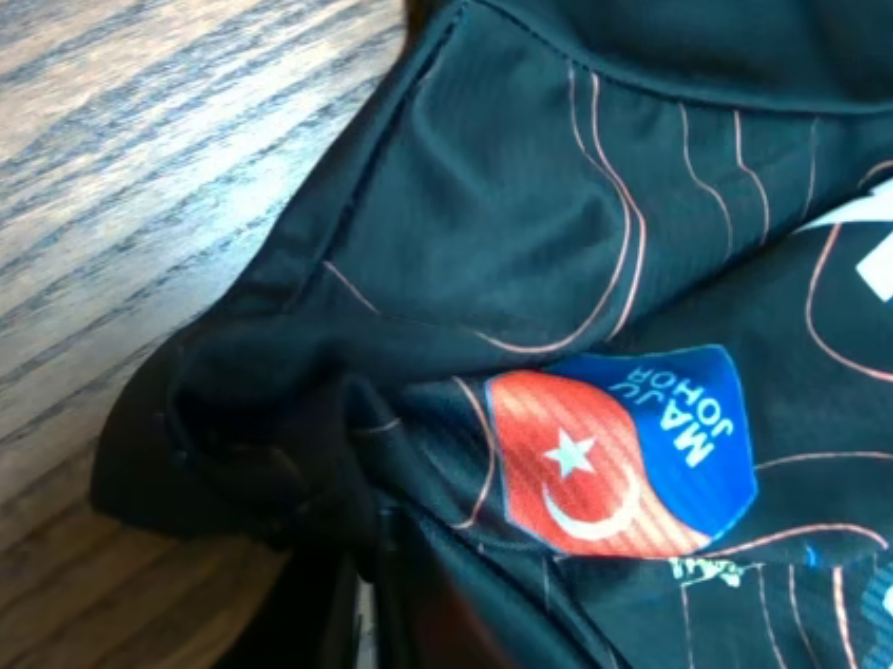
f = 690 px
If this photo were printed on thin paper and viewed from the front, which side would the small tag at (619, 427) be on, right or left? -> Right.
Scanning sideways across the image, starting from which edge, right or left, would the black garment at (676, 70) turn up sooner? -> Right.
